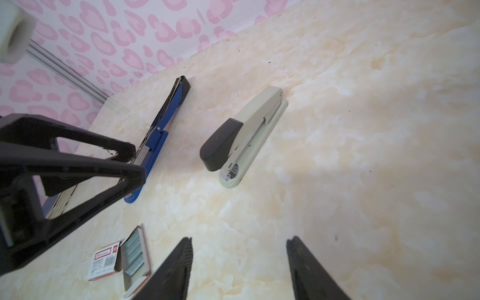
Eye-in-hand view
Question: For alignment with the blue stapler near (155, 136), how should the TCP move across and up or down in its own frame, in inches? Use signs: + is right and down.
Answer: (-6.8, 1.9)

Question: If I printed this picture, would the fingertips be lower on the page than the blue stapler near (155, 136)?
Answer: yes

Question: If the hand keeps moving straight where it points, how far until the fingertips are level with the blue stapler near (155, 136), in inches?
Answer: 10.7

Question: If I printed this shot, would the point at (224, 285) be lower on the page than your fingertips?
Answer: yes

